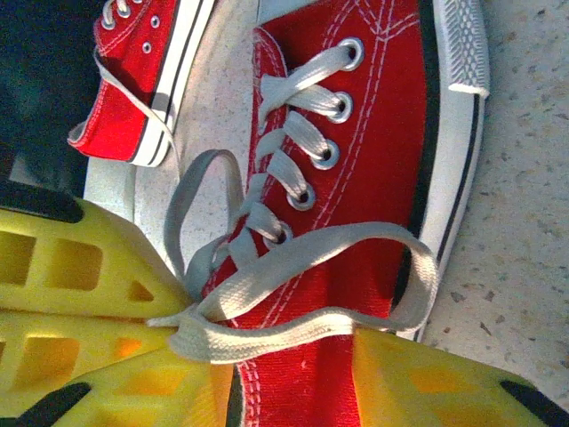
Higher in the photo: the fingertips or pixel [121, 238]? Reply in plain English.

In the photo, pixel [121, 238] appears higher than the fingertips.

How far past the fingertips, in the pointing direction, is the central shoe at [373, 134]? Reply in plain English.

3.6 centimetres from the fingertips.

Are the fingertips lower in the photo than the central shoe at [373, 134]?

Yes.

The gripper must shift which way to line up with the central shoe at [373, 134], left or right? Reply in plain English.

Right.

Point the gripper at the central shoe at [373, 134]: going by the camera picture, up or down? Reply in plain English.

Move up in the image.

